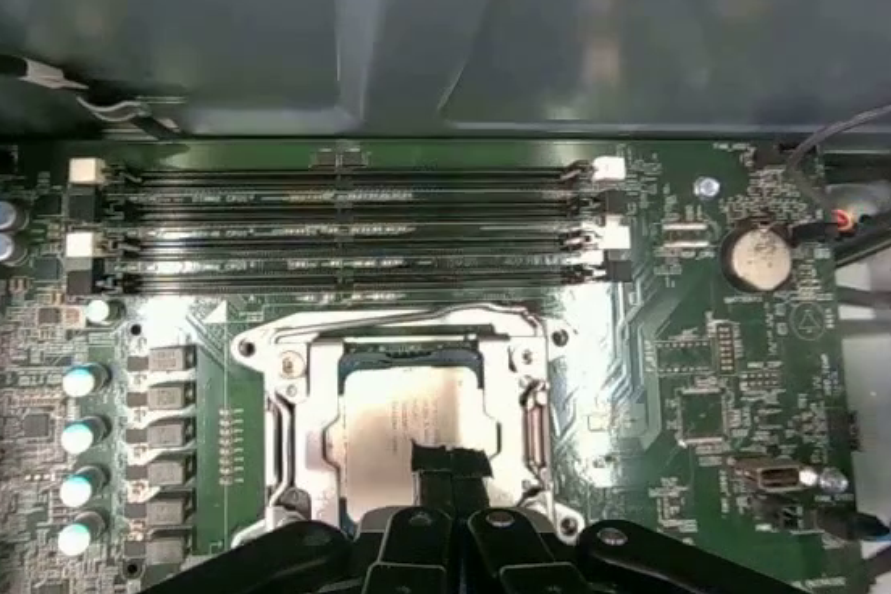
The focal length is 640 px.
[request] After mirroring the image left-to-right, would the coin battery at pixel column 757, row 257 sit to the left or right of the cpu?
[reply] left
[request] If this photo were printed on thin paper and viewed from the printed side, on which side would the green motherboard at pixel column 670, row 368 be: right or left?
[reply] right
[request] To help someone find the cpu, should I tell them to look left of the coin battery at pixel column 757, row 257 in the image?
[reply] yes
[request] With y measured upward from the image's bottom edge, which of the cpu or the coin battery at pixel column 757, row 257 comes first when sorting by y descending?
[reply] the coin battery
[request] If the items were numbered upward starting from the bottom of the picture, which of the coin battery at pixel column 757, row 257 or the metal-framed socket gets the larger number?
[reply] the coin battery
